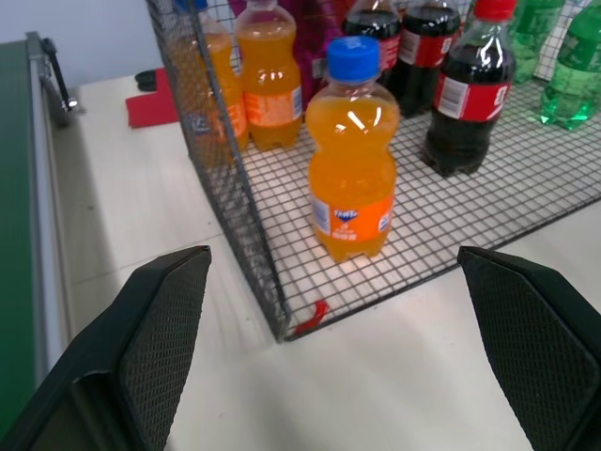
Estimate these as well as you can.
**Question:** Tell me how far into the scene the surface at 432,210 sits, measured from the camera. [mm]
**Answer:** 339 mm.

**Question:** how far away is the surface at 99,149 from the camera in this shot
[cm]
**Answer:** 41.9 cm.

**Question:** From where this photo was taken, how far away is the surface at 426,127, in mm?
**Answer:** 424 mm.

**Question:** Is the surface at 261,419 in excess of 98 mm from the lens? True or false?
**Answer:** True.

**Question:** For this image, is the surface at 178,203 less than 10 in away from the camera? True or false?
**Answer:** False.

